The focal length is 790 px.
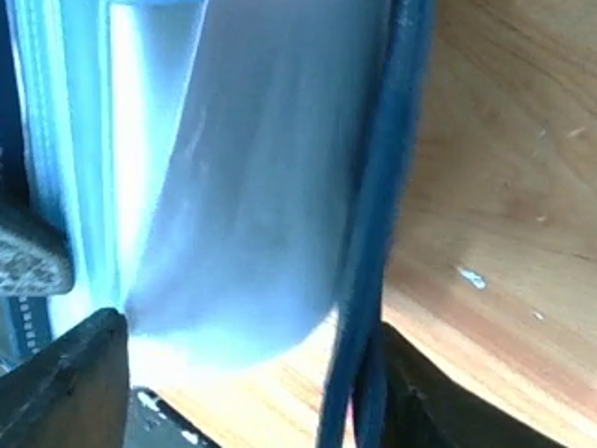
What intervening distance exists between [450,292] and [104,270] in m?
0.080

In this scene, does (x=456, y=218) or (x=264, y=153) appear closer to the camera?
(x=264, y=153)

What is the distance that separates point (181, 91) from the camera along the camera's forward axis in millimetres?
116

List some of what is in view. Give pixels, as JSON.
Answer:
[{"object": "clear pockets", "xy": [234, 129]}]

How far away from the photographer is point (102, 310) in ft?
0.462

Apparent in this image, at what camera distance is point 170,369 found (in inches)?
5.78

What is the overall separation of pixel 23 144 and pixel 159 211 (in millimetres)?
28

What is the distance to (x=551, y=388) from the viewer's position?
17.3cm

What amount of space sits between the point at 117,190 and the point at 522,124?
74mm

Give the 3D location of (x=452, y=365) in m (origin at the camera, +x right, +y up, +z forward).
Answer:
(0.036, -0.034, 0.189)

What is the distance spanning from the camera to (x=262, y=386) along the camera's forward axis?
0.249m

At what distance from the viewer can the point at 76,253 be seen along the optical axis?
0.456ft

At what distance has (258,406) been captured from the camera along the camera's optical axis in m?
0.257

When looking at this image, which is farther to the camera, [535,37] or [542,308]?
[542,308]

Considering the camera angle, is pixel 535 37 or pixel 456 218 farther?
pixel 456 218

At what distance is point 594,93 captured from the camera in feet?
0.443

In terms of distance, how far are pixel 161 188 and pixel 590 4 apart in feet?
0.245

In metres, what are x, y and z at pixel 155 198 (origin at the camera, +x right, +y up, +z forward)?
(-0.023, 0.004, 0.125)
